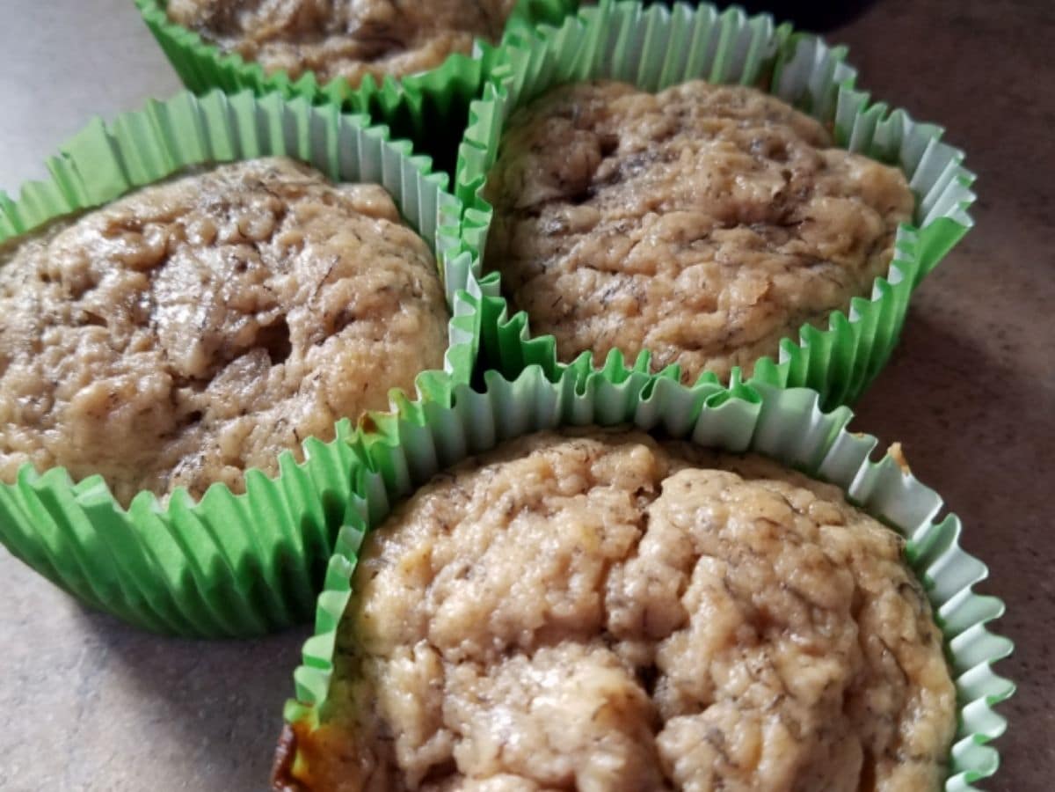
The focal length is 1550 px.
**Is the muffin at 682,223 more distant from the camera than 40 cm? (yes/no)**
No

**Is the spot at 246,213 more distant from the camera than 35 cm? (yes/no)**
No

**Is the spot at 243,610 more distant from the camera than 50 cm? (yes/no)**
No

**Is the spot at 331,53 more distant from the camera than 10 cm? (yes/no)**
Yes

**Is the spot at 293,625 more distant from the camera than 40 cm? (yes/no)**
No

